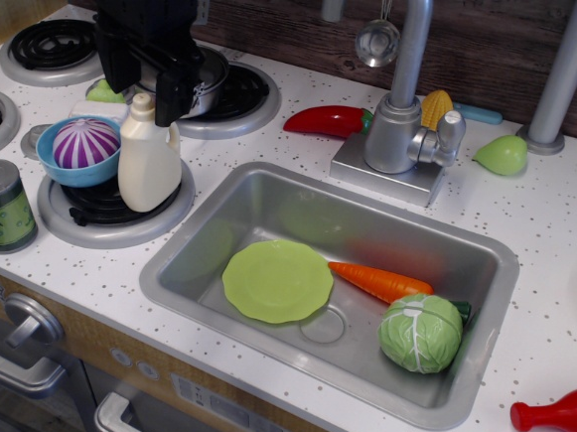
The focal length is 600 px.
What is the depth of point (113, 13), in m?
0.400
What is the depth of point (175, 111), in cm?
43.7
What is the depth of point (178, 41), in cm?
39.4
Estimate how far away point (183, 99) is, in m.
0.435
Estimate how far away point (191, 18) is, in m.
0.408
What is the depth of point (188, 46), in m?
0.393
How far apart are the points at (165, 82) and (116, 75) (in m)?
0.074
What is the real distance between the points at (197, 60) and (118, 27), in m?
0.074
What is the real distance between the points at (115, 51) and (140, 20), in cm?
6.1
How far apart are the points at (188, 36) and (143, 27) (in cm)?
3.1
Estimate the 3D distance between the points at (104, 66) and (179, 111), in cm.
6.4
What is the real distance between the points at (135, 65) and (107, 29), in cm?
4.8
